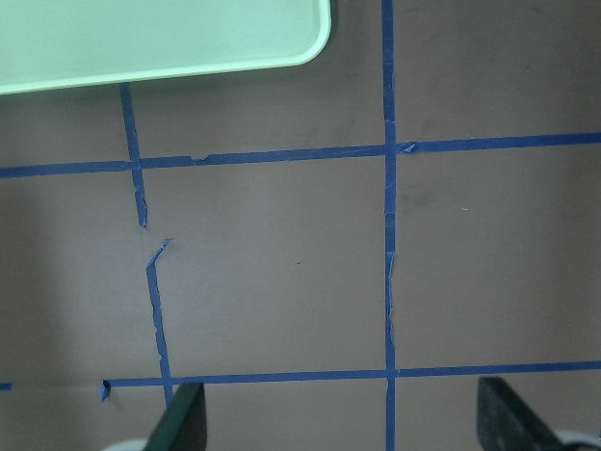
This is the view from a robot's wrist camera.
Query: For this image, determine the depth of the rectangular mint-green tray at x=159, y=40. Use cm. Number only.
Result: 40
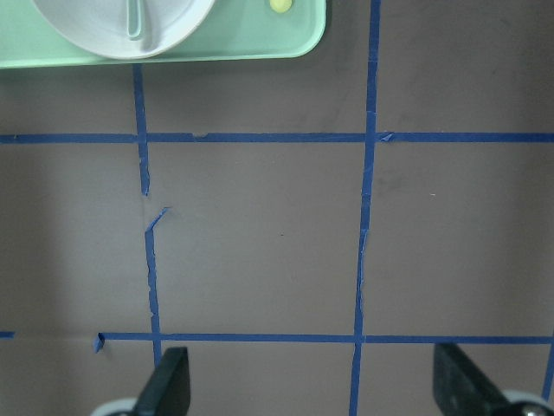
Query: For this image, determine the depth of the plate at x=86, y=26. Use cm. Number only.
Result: 40
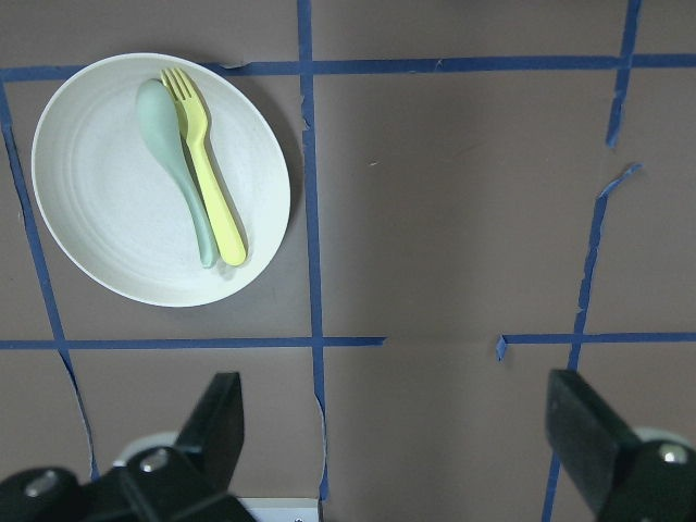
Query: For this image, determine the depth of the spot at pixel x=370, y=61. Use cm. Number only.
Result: 38
